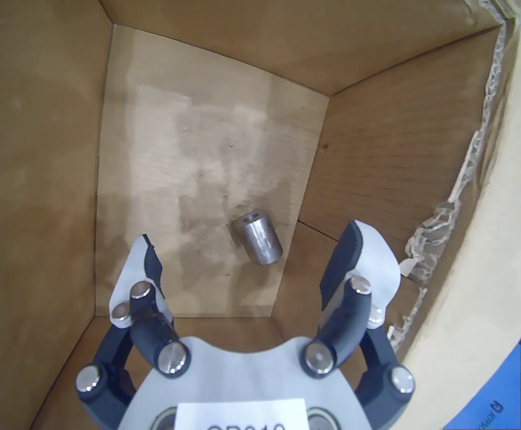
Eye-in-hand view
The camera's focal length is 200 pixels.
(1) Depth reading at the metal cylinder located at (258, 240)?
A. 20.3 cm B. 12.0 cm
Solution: A
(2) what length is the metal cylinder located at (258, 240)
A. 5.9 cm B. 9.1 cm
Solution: A
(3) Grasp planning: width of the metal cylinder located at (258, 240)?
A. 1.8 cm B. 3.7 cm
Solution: B
